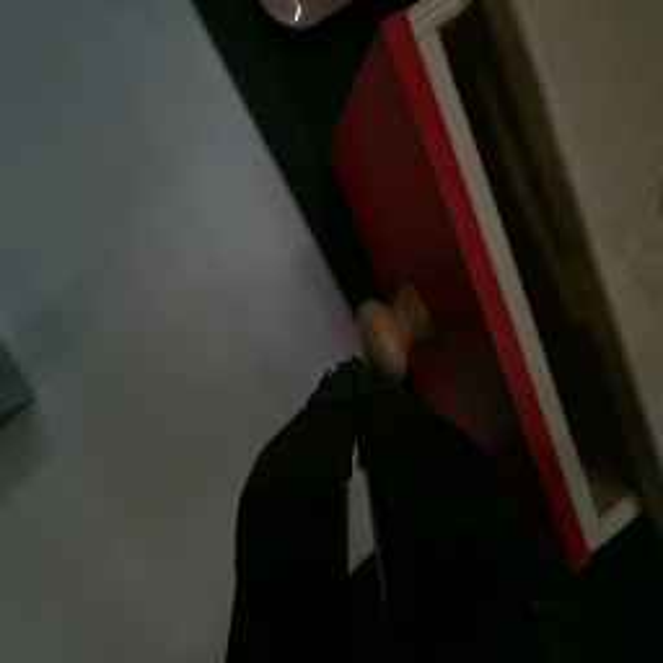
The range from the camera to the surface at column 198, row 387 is 18.6 centimeters.
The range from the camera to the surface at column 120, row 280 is 17.8 centimeters.
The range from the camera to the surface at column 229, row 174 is 18.2 centimeters.
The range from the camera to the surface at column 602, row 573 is 22.6 centimeters.
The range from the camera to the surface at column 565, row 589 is 22.3 centimeters.
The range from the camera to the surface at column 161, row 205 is 17.8 centimeters.
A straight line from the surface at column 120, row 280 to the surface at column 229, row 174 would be 5.9 centimeters long.
